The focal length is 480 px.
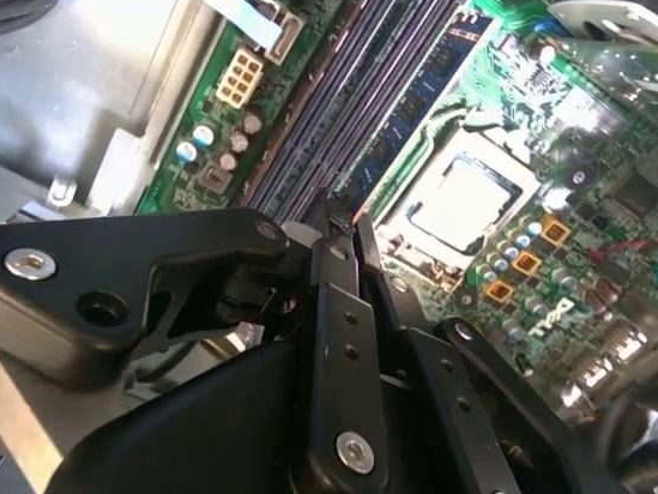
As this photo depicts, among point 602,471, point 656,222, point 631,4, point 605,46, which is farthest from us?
point 656,222

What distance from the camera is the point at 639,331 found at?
0.240m

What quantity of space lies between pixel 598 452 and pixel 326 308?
17.4 centimetres

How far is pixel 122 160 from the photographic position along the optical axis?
0.199 m

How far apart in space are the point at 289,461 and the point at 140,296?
3.4 cm

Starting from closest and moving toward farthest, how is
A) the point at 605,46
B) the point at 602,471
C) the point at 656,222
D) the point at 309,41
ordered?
the point at 602,471 → the point at 605,46 → the point at 309,41 → the point at 656,222

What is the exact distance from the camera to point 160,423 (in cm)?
6.1

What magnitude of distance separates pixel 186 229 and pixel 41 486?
51mm

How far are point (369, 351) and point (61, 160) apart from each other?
7.27 inches

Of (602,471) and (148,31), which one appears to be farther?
(148,31)

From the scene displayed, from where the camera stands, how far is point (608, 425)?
203 mm

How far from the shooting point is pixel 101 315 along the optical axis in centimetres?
7.0

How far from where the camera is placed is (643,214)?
0.214m

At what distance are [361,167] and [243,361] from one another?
105 mm

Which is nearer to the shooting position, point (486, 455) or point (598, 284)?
point (486, 455)

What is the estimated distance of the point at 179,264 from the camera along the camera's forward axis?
87 mm

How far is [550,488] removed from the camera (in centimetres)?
8.4

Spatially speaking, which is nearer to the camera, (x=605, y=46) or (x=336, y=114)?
(x=605, y=46)

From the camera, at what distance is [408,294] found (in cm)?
12.8

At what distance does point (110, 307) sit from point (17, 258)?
1.5 cm

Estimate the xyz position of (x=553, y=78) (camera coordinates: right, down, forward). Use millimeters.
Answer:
(88, -66, 186)

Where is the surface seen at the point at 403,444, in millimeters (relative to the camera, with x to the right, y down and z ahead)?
(12, 33, 78)

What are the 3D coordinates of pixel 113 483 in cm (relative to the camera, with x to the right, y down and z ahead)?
(-2.4, 2.6, 5.2)
